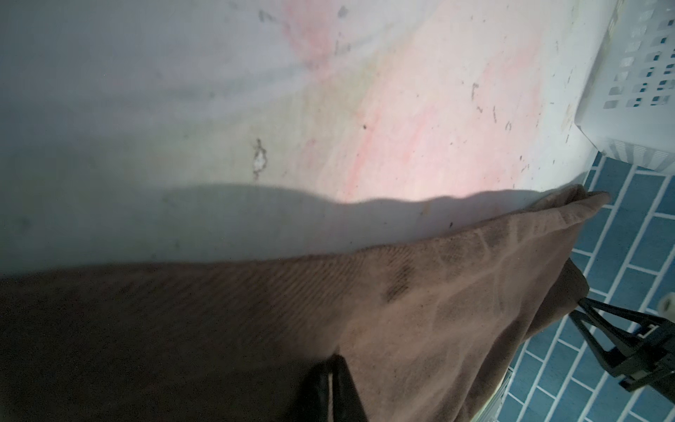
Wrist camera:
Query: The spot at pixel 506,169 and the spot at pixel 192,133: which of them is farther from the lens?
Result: That's the spot at pixel 506,169.
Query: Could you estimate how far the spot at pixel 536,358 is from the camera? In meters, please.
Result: It's roughly 0.562 m from the lens.
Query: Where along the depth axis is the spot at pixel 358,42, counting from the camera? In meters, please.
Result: Somewhere near 0.067 m.
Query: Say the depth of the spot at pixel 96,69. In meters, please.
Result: That's 0.039 m.
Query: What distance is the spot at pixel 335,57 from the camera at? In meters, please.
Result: It's roughly 0.064 m from the lens.
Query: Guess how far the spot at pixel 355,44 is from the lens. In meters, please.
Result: Around 0.067 m.
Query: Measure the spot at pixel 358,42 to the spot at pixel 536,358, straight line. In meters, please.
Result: 0.774 m
